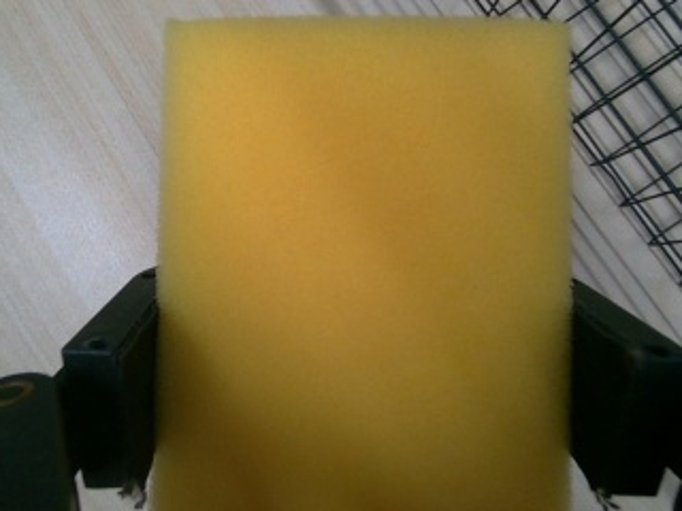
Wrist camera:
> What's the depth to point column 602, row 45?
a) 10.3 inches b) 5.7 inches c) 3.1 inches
b) 5.7 inches
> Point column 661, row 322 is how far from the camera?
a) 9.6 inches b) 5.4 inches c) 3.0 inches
b) 5.4 inches
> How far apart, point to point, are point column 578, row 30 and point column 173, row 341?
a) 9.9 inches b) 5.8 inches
b) 5.8 inches
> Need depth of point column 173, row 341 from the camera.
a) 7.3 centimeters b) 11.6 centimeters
a) 7.3 centimeters
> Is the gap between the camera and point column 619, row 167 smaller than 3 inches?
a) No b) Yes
a) No
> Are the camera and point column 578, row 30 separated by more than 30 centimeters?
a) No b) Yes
a) No
